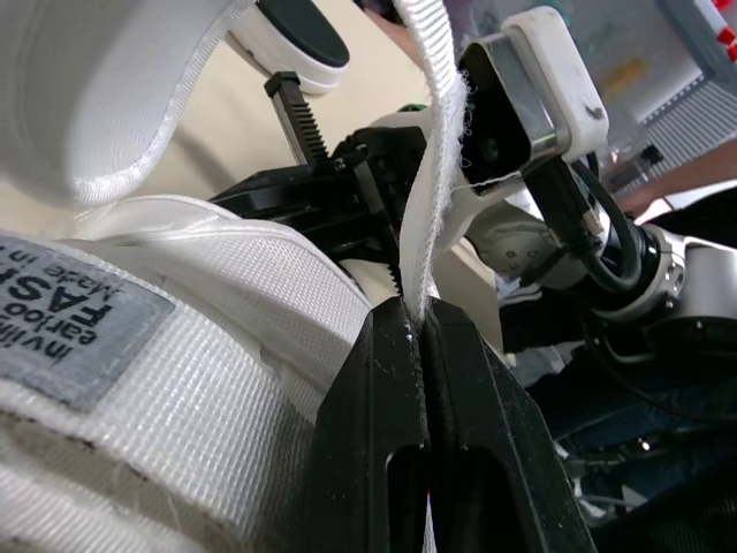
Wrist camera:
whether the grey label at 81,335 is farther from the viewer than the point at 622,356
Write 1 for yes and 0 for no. 0
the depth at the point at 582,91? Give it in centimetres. around 13.2 cm
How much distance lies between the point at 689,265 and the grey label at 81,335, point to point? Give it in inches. around 13.3 in
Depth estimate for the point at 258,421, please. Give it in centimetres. around 6.8 cm
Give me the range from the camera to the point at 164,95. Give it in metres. around 0.098 m
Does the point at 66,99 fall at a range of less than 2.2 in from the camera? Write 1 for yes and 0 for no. 0
